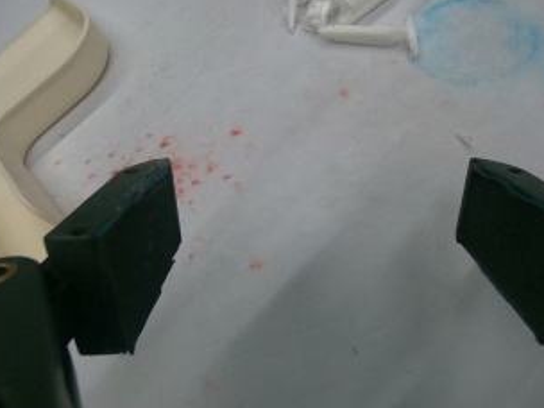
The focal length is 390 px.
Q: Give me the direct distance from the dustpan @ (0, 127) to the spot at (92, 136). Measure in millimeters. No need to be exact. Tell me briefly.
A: 37 millimeters or so.
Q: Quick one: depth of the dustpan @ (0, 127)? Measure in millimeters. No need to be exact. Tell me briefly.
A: 181 millimeters.
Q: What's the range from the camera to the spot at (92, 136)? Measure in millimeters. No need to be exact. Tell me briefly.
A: It's about 187 millimeters away.
